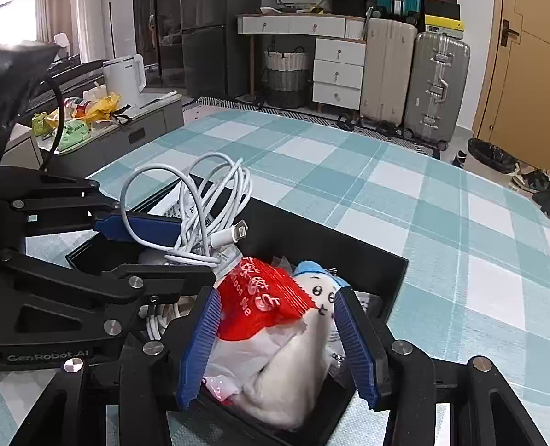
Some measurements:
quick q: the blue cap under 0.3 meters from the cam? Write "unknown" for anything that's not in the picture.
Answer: Yes.
